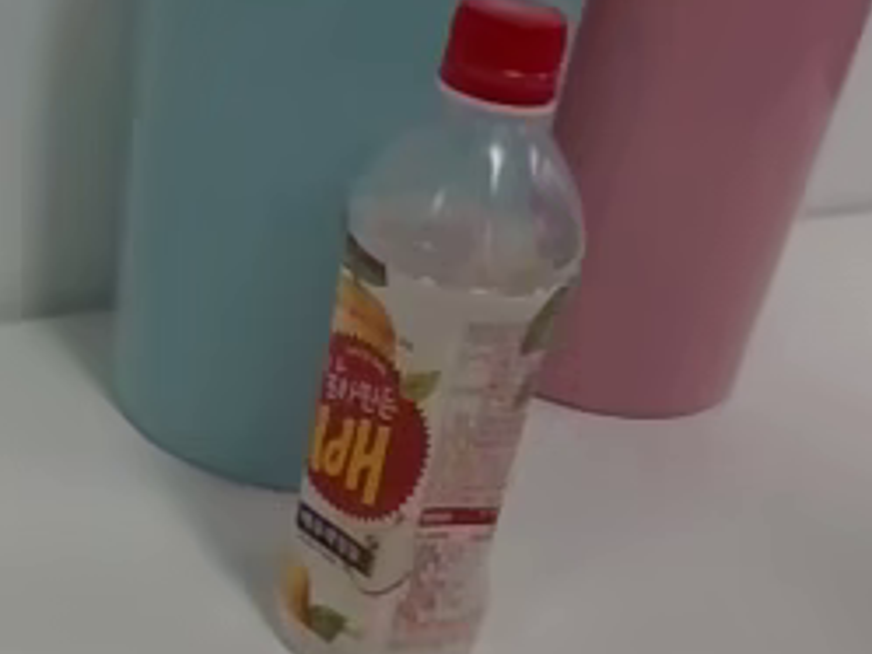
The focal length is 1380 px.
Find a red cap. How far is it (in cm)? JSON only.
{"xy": [509, 50], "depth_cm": 35.0}
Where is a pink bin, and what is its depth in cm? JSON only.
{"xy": [712, 43], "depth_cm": 53.1}
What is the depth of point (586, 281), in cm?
58.8
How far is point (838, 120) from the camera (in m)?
0.853
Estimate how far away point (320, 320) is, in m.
0.477
